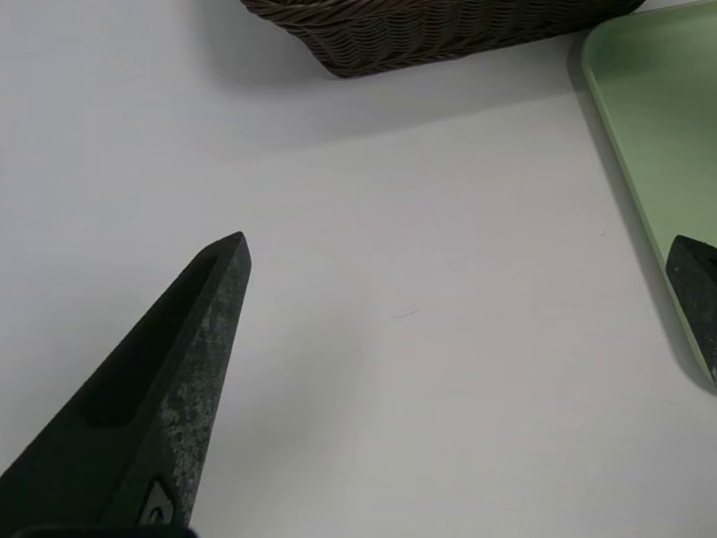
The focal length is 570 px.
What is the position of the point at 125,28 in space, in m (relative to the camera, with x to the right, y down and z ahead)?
(-0.176, -0.184, 0.449)

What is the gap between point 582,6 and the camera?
1.153ft

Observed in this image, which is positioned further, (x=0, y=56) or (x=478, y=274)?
(x=0, y=56)

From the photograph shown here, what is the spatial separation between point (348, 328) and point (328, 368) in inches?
0.99

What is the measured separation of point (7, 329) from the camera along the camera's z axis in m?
0.367

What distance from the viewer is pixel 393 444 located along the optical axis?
30.4 cm

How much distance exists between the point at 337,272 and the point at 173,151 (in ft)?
0.490

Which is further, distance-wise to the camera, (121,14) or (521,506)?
(121,14)

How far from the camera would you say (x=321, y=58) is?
14.90 inches

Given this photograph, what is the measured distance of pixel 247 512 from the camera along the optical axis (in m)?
0.304

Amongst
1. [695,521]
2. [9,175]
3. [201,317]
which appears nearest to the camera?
[201,317]

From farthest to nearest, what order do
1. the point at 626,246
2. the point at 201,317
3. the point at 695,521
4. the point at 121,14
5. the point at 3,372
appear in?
the point at 121,14 → the point at 3,372 → the point at 626,246 → the point at 695,521 → the point at 201,317

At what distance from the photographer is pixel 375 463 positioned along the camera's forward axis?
0.990ft

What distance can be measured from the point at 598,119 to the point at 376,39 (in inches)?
6.05

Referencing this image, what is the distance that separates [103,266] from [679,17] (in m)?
0.424

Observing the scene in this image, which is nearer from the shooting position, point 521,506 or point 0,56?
point 521,506

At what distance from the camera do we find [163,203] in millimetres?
384

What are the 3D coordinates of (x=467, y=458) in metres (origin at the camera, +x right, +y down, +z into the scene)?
(0.059, 0.101, 0.295)

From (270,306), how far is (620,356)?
0.205 meters

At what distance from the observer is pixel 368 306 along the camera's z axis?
13.20 inches

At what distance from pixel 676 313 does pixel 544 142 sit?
0.442 feet

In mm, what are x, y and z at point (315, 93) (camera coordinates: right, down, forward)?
(-29, -123, 400)

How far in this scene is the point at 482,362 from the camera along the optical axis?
1.025 ft
